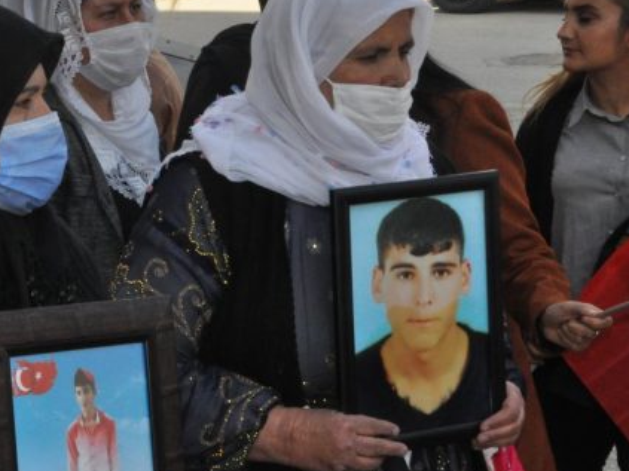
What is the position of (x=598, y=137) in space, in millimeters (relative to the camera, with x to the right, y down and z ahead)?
(708, -245, 3909)

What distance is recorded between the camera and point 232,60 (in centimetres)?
388

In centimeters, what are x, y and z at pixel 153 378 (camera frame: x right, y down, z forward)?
(-22, 19, 209)

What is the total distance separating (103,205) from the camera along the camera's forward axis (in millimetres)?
3339

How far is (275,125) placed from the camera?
2.64m

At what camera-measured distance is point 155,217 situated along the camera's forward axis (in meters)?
2.57

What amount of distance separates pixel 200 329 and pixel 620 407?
1.43m

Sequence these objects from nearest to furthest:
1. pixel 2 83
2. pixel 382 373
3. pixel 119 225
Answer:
pixel 2 83 < pixel 382 373 < pixel 119 225

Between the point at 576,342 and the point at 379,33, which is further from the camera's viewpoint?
the point at 576,342

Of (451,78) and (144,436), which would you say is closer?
(144,436)

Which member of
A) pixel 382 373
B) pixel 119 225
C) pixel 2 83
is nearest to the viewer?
pixel 2 83

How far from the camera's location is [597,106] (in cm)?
396

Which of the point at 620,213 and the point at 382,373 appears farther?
the point at 620,213

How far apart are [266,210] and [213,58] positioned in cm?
142

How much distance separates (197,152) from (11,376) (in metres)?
0.72

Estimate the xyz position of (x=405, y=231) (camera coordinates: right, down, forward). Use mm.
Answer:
(142, -7, 2443)

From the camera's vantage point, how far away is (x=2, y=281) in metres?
2.16

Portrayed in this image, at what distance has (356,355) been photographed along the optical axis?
2.45 m

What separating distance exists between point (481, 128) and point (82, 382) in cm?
154

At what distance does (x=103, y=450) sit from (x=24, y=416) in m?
0.12

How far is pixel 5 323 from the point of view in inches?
78.1

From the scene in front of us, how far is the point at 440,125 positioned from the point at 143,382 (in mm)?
1483

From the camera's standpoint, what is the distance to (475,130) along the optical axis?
11.1 ft
